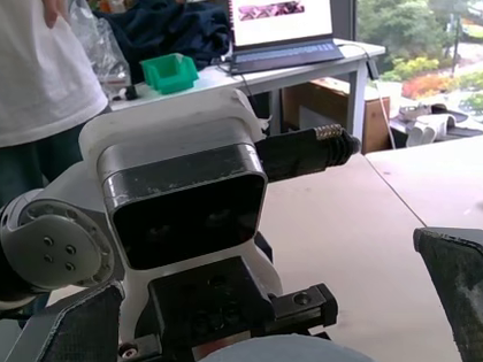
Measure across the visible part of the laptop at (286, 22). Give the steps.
Real size: about 28.4 cm
Edge pixels: (232, 31), (330, 16)
Size in pixels = sqrt((330 - 232)^2 + (31 - 16)^2) = 99 px
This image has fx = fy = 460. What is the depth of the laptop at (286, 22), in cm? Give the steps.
Depth = focal length * real size / size in pixels = 460 * 28.4 / 99 = 132.0 cm
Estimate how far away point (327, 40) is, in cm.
125.9
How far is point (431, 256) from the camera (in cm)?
9.8
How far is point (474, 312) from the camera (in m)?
0.079
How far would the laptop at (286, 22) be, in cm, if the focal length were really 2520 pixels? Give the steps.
Depth = focal length * real size / size in pixels = 2520 * 28.4 / 99 = 722.9 cm
